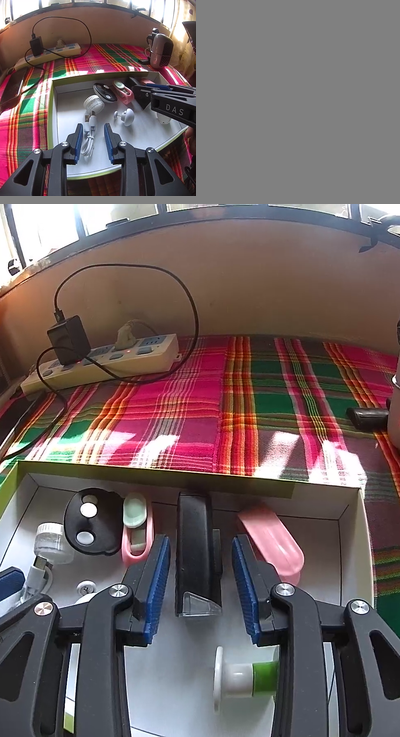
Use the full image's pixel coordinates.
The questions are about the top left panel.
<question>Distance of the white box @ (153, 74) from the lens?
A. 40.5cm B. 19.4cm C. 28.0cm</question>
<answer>B. 19.4cm</answer>
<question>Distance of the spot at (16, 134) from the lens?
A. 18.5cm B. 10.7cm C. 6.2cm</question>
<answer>B. 10.7cm</answer>
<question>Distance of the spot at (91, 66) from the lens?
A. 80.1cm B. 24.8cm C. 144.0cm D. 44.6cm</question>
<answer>B. 24.8cm</answer>
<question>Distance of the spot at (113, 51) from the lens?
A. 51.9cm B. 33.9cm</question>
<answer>B. 33.9cm</answer>
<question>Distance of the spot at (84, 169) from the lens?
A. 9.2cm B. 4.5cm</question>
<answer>A. 9.2cm</answer>
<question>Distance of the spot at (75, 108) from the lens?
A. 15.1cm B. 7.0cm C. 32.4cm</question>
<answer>A. 15.1cm</answer>
